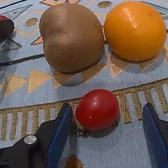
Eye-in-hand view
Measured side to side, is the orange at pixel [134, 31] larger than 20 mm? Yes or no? Yes.
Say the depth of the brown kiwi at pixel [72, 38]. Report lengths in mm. About 128 mm from the camera.
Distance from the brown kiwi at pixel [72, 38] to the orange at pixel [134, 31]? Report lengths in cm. They're about 4.9 cm apart.
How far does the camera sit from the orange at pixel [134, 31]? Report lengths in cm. The orange at pixel [134, 31] sits about 13.4 cm away.
